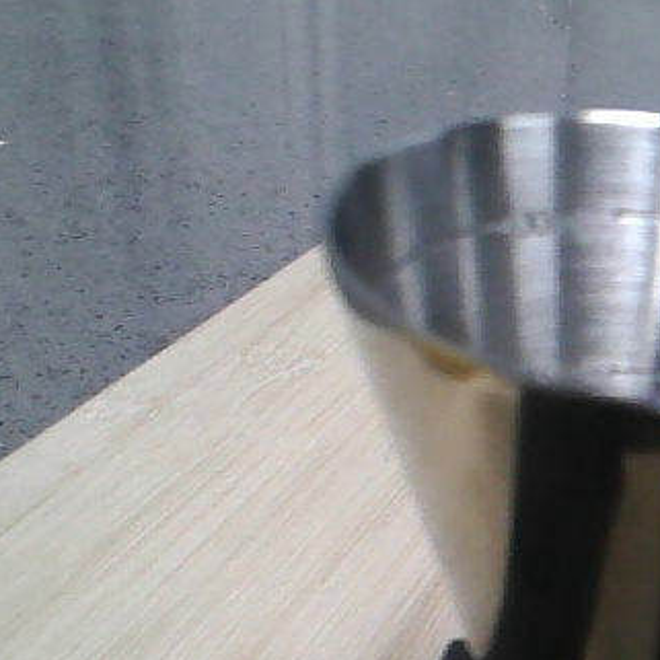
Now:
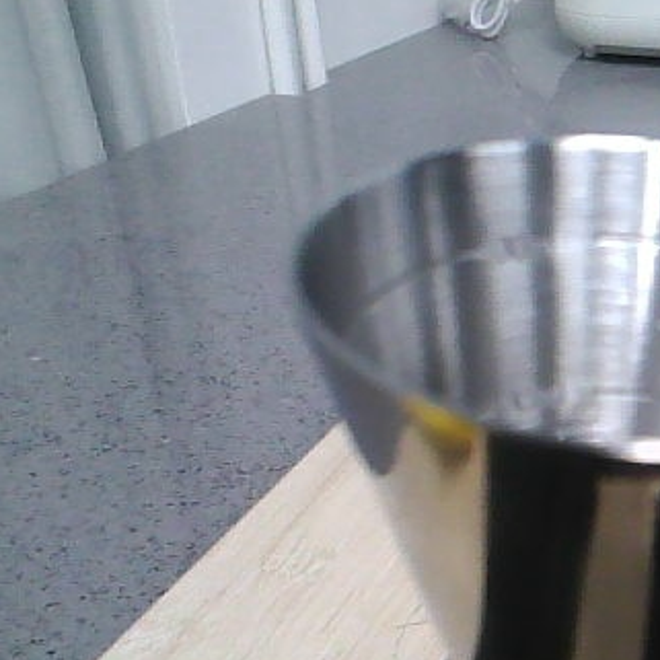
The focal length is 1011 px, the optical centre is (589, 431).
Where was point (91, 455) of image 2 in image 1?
[57, 240]
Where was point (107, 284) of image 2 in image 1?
[86, 83]
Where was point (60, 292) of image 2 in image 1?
[34, 84]
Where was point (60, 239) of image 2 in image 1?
[37, 34]
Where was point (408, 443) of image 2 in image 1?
moved
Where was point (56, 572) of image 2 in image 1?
[11, 347]
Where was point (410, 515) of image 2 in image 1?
moved
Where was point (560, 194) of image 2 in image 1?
moved
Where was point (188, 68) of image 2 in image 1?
out of view
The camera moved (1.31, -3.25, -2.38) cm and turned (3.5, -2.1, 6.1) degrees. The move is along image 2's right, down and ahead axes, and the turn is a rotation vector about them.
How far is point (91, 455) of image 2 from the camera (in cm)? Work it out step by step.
Match in image 1: (57, 240)
Lens distortion: small
Corrected for the turn = (57, 240) rotated by (-3.5, 2.1, -6.1) degrees = (94, 360)
Disparity in y = 360 - 455 = -95 px
Pixels from centre = 360 - 431 = -71 px
Depth = (focal length * move down - pixels from centre * move ahead) / disparity = (1011 * (-3.25) - (-71) * (-2.38)) / (-95) = (-3285.75 - 168.98) / (-95) = -3454.73 / (-95) = 36.4 cm
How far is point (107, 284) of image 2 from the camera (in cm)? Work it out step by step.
Match in image 1: (86, 83)
Lens distortion: small
Corrected for the turn = (86, 83) rotated by (-3.5, 2.1, -6.1) degrees = (110, 207)
Disparity in y = 207 - 284 = -77 px
Pixels from centre = 207 - 431 = -224 px
Depth = (focal length * move down - pixels from centre * move ahead) / disparity = (1011 * (-3.25) - (-224) * (-2.38)) / (-77) = (-3285.75 - 533.12) / (-77) = -3818.87 / (-77) = 49.6 cm
